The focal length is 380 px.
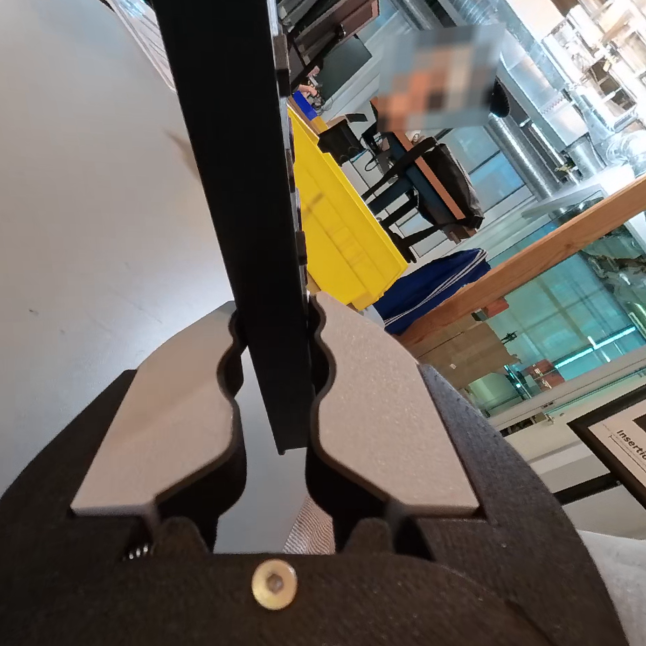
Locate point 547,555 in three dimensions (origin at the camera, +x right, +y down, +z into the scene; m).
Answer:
(0.033, 0.035, 0.061)

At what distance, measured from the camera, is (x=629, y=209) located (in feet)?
8.587

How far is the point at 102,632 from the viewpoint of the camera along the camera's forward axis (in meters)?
0.042

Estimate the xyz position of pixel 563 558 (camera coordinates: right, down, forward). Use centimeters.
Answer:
(3.5, 3.6, 6.1)

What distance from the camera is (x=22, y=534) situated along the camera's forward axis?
0.053 meters

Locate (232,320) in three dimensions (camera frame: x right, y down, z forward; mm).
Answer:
(-29, -1, 112)

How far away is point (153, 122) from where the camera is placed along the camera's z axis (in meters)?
0.369

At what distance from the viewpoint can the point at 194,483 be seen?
0.064 m

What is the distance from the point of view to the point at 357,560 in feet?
0.174

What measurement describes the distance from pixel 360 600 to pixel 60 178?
9.78 inches

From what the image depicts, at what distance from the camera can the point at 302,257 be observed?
0.107m

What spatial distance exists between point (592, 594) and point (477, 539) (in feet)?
0.049

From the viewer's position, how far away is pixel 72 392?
0.445 ft

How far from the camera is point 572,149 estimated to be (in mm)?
4818
